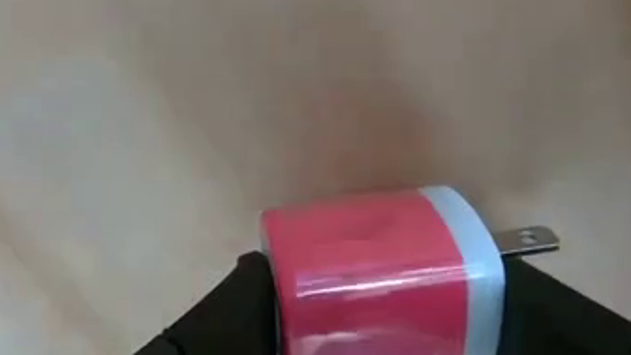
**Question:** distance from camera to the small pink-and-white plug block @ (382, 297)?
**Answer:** Approximately 8.9 centimeters

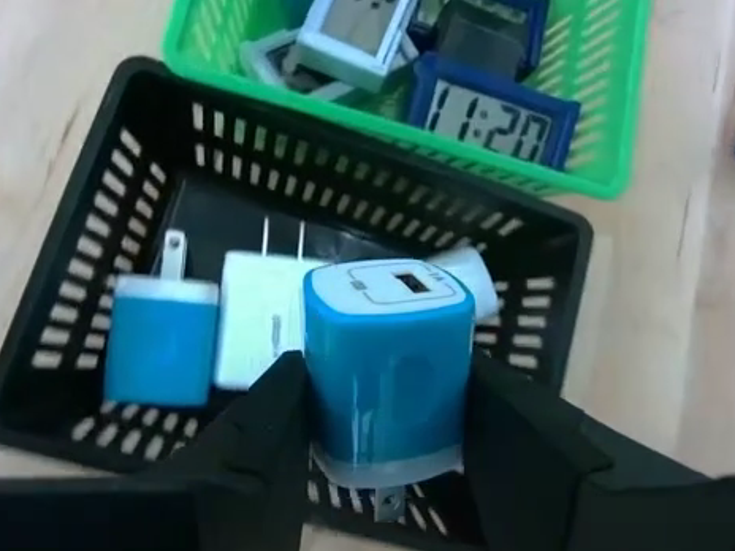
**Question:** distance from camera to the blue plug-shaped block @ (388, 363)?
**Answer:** Approximately 8.5 centimeters

